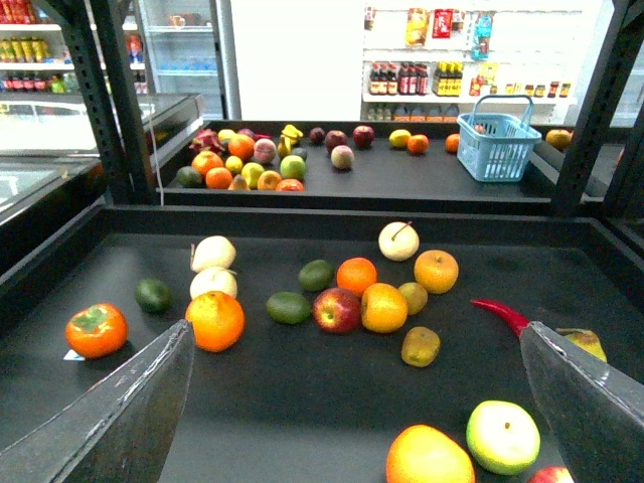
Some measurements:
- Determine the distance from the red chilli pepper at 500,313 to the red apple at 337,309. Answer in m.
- 0.32 m
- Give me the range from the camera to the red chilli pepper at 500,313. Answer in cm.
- 75 cm
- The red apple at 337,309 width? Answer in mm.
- 82 mm
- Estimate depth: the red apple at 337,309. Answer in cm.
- 68 cm
